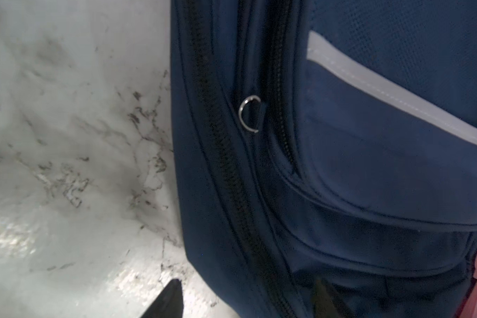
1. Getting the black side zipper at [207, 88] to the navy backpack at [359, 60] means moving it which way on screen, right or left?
right
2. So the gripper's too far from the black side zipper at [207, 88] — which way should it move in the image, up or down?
up
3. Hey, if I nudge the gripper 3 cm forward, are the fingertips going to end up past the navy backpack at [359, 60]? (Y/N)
N
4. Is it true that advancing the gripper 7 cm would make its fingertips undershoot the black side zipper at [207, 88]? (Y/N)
N
